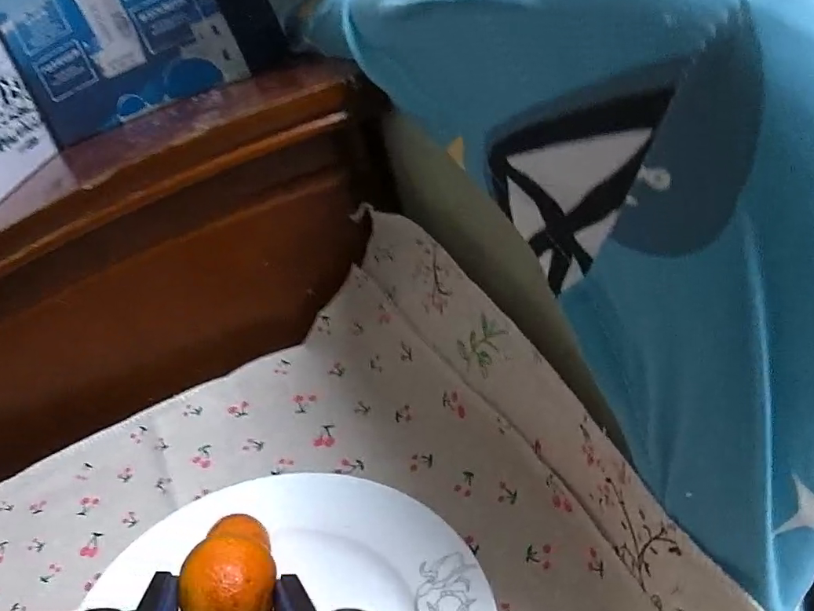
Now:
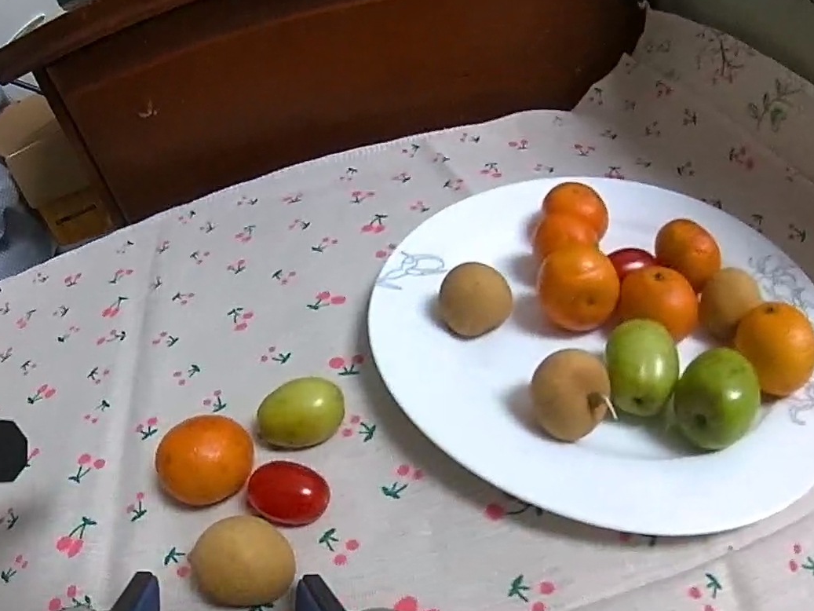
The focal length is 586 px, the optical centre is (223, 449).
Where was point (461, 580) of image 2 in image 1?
out of view
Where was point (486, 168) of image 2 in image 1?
[198, 454]
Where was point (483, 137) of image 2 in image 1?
[205, 405]
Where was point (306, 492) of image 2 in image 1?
out of view
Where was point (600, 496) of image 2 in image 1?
out of view
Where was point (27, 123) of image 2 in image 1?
out of view
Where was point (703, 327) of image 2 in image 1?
out of view
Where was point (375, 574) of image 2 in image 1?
out of view
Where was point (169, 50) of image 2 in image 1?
out of view
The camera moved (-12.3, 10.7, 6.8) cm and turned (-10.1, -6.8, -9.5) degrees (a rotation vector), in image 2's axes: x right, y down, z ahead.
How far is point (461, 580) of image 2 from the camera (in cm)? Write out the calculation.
Match in image 1: out of view, so can't triangulate
Estimated depth ~ 15.6 cm
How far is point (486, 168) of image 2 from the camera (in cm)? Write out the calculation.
Match in image 1: (198, 454)
Lens distortion: too large to triangulate
Estimated depth ~ 29.4 cm
